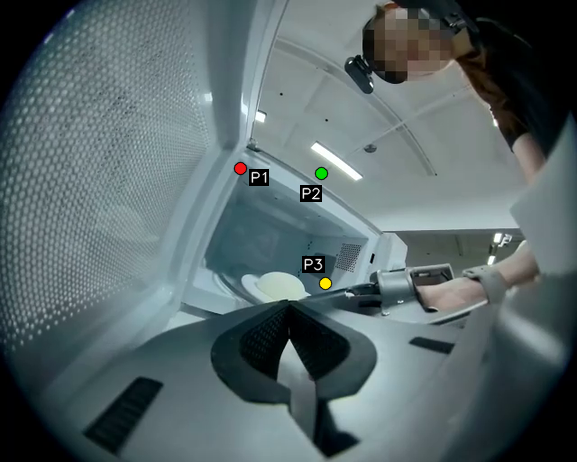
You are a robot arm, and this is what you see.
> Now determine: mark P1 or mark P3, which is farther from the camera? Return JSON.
{"answer": "mark P3"}
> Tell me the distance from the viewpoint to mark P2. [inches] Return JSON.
{"answer_in": 163.9}
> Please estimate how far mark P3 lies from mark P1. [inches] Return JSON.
{"answer_in": 12.5}
